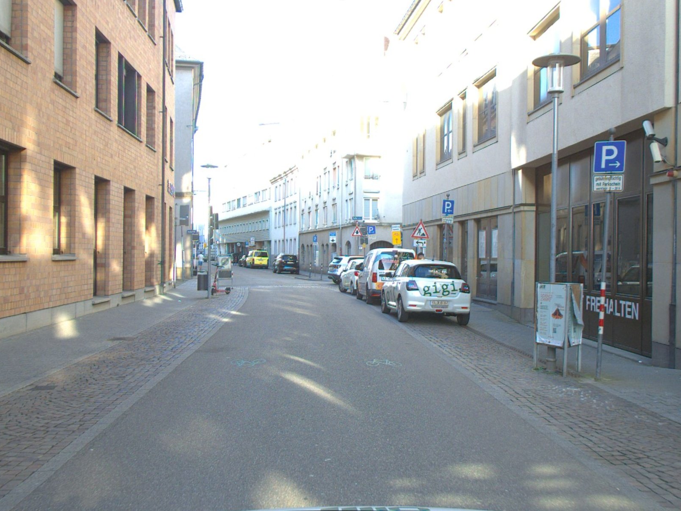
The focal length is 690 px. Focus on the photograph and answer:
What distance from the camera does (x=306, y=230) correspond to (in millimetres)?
63425

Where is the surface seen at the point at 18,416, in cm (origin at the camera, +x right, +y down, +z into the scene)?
(-323, 154, 691)

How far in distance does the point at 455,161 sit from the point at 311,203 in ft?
120

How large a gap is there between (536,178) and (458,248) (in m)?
6.65

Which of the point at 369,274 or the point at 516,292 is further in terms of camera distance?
the point at 369,274

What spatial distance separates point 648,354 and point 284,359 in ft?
23.4

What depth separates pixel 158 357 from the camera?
10980 millimetres

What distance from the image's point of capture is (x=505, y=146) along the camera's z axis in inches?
804

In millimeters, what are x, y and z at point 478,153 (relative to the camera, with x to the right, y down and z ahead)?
(4611, -3255, 22910)

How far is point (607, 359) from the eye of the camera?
38.9 feet

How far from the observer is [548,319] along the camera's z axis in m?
10.2

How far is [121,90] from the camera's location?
21017 mm

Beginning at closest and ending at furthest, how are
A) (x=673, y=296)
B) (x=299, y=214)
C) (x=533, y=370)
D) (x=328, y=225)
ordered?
(x=533, y=370) < (x=673, y=296) < (x=328, y=225) < (x=299, y=214)

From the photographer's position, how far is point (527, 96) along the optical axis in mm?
18436

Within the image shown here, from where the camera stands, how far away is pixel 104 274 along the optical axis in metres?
19.7

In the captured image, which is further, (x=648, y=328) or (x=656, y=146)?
(x=648, y=328)

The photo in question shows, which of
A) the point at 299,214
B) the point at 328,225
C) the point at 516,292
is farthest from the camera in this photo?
the point at 299,214

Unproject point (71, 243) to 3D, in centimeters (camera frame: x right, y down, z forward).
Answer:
(-654, -27, 1669)

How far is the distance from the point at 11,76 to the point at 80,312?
616 cm

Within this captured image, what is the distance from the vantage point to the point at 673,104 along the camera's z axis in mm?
11219

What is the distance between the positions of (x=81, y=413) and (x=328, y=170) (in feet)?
159

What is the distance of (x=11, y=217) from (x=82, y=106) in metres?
4.36

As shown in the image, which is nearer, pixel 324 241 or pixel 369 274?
pixel 369 274
